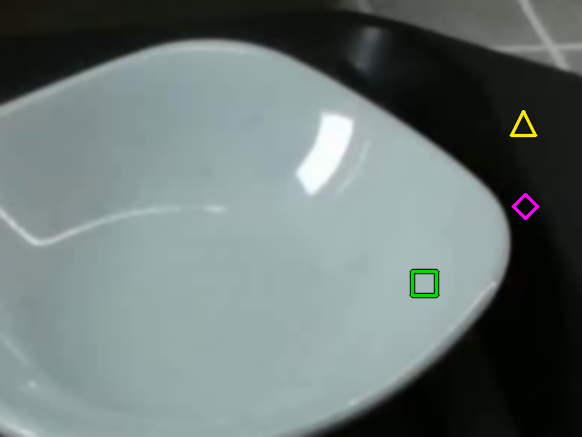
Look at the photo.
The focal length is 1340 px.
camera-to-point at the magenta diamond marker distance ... 29 centimeters.
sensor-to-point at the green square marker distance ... 29 centimeters.
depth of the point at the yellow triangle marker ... 31 centimeters.
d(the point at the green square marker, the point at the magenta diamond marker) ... 3 centimeters.
